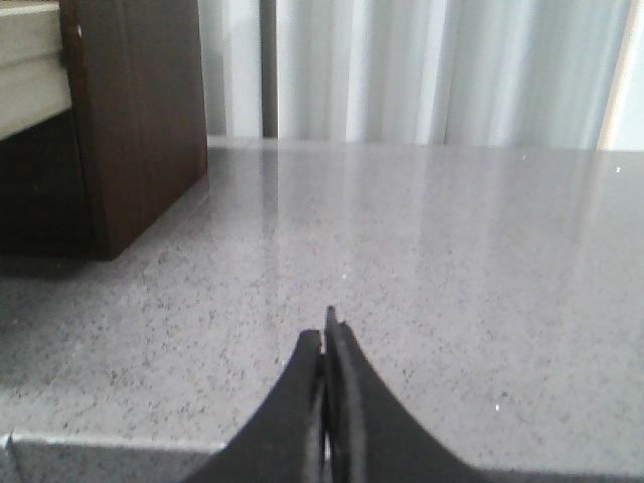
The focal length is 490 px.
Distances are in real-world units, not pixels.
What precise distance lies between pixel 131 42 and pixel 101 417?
28.3cm

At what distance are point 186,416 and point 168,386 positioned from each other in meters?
0.024

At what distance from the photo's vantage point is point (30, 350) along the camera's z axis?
27.8 centimetres

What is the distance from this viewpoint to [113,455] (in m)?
0.223

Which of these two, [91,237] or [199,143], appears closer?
[91,237]

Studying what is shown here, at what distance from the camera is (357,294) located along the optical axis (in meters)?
0.346

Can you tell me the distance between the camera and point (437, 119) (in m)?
0.790

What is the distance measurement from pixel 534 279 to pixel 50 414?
12.83 inches

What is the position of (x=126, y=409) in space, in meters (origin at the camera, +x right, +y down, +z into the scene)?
(-0.093, 0.086, 0.240)

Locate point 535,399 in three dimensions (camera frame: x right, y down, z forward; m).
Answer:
(0.110, 0.086, 0.254)

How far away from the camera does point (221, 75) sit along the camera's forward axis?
30.39 inches

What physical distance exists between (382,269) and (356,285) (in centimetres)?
3.5

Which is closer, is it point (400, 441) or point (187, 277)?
point (400, 441)

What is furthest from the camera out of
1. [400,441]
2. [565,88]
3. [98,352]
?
[565,88]

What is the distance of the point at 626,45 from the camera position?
28.40 inches

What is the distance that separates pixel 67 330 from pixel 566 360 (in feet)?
0.954

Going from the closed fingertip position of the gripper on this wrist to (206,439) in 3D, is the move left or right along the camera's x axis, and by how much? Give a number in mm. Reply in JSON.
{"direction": "left", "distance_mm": 53}

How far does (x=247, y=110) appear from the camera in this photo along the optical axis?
0.792 metres

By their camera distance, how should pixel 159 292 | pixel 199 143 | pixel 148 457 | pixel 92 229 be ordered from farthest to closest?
1. pixel 199 143
2. pixel 92 229
3. pixel 159 292
4. pixel 148 457

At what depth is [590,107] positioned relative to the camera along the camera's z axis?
0.766 meters

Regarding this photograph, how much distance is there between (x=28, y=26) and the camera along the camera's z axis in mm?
287

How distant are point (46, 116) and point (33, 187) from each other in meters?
0.076

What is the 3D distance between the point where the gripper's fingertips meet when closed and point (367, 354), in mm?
174

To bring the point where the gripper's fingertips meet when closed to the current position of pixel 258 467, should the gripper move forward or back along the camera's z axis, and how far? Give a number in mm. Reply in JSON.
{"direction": "back", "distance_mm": 53}

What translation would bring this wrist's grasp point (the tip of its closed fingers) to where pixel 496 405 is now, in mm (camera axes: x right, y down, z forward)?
(86, 55, 132)

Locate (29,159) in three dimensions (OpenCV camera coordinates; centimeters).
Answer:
(-20.5, -5.0, 35.4)

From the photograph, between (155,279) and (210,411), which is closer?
(210,411)
